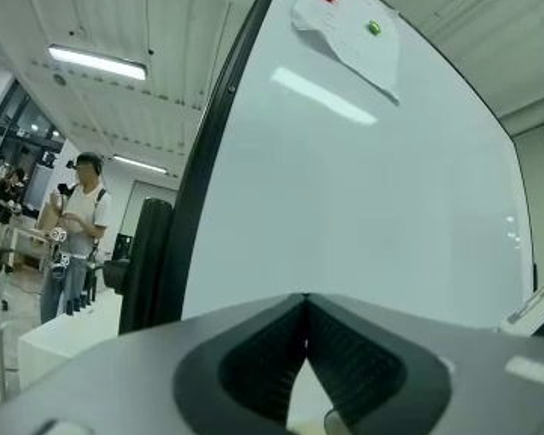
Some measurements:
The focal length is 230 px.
- How far off is the spot at (145, 313) from whoever took this picture, in cm?
- roughly 13.6 centimeters
- What's the range from the camera to the spot at (314, 313), in cm?
- roughly 10.2 centimeters
- Say the depth of the spot at (356, 45). Report lengths in cm.
- roughly 25.6 centimeters
